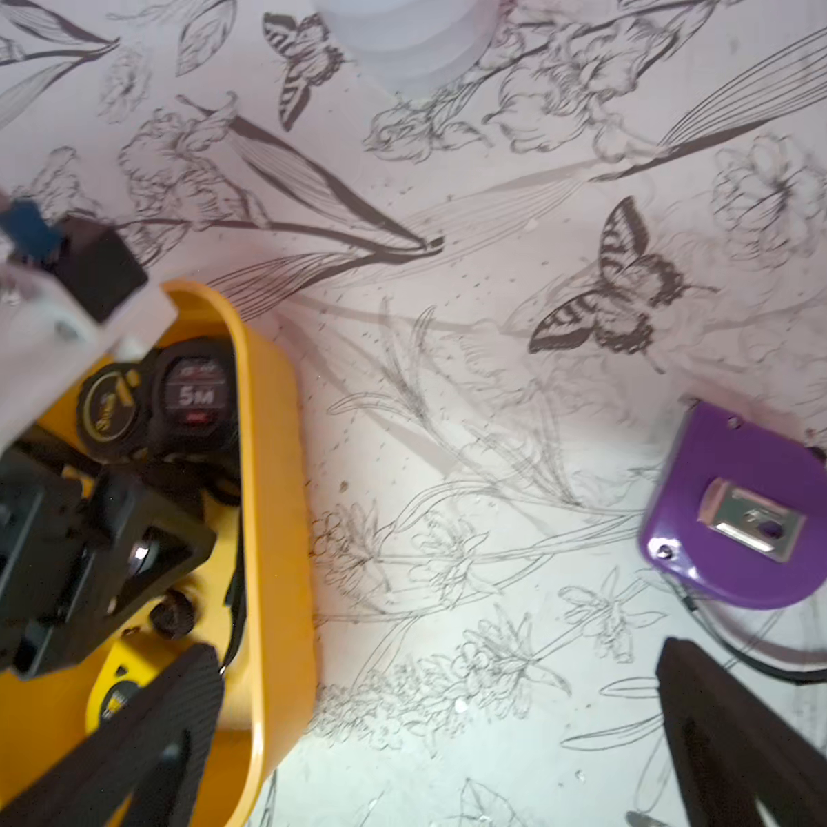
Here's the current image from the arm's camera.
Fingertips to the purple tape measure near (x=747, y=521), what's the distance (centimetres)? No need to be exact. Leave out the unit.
15

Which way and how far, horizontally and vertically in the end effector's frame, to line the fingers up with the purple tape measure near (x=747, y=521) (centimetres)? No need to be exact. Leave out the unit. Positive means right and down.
(12, 3)

